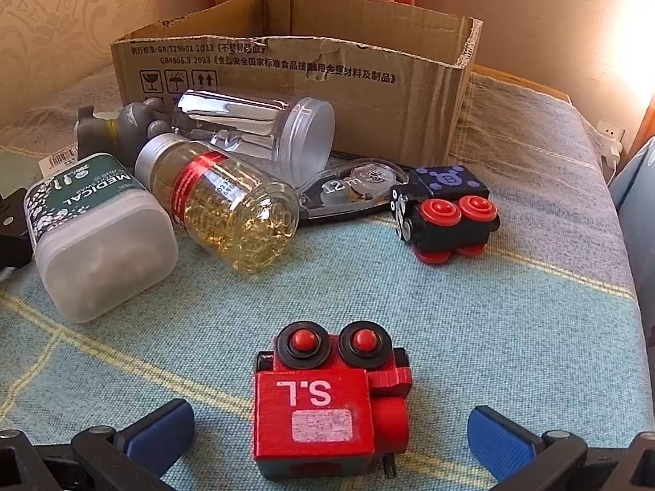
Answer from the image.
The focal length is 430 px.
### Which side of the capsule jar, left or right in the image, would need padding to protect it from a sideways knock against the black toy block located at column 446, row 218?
right

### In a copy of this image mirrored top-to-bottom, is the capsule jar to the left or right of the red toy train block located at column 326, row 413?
left

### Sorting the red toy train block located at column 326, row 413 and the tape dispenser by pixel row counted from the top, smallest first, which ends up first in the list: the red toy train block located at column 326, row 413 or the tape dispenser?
the tape dispenser

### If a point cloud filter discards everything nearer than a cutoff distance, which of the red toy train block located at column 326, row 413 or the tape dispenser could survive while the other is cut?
the tape dispenser

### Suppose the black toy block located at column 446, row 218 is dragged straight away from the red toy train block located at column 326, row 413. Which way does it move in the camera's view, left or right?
right

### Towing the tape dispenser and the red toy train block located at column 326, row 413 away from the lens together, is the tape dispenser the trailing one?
no

